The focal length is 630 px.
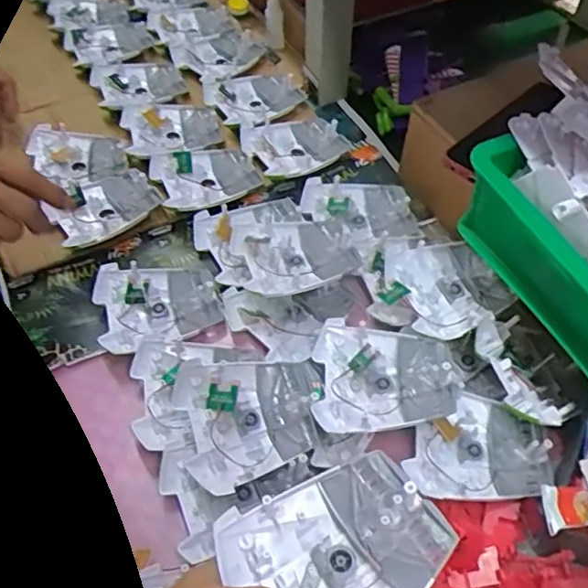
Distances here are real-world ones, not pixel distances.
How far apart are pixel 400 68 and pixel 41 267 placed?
48.4 cm

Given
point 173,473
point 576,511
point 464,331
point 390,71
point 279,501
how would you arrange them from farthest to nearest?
point 390,71 → point 464,331 → point 173,473 → point 576,511 → point 279,501

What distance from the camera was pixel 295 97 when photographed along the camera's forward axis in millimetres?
765

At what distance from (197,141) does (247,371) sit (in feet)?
1.085

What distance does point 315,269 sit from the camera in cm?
57.6

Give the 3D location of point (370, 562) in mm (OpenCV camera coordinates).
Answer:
(40, 141, 329)

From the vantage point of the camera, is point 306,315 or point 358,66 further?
point 358,66

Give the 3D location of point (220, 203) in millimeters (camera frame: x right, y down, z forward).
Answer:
(-74, -92, 639)

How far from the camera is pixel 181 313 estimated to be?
1.899 ft

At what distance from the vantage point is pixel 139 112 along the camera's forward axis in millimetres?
722

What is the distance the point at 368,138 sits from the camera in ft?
2.433

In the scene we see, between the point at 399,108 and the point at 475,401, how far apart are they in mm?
394

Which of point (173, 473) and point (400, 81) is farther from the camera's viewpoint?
point (400, 81)

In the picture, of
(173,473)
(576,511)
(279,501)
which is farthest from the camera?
(173,473)

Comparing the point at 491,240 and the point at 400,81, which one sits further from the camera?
the point at 400,81

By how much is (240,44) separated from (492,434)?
0.591 meters

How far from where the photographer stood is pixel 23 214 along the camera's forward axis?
20.90 inches

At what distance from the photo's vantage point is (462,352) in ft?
1.778

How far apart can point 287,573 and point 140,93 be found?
59.3 cm

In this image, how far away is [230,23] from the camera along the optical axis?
0.870m

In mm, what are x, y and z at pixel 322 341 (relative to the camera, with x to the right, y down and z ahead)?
(24, 40, 531)

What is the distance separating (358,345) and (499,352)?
0.381ft

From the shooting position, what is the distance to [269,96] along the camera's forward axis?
2.508ft
